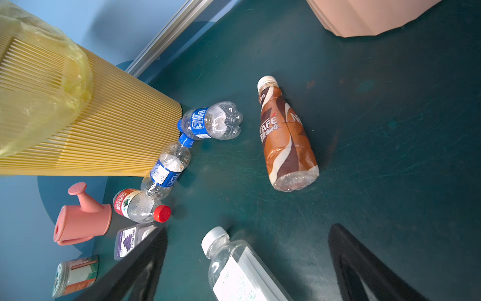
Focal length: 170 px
> If I want a cropped picture showing the purple-labelled bottle @ (128, 241) without the brown bottle @ (286, 135), should I cut from the left or right side?
A: left
B: right
B: right
> Which direction, left or right in the image, do you nudge the red-labelled bottle @ (125, 202) to move it farther from the brown bottle @ (286, 135)?
A: right
B: left
B: left
> Which way should the purple-labelled bottle @ (128, 241) slide to reach the nearer side edge of the photo, left or right?
A: left
B: right
A: left
> Suppose the photo is turned upside down. Does the brown bottle @ (286, 135) end up nearer the top than the red-labelled bottle @ (125, 202)?
A: yes
B: no
B: no
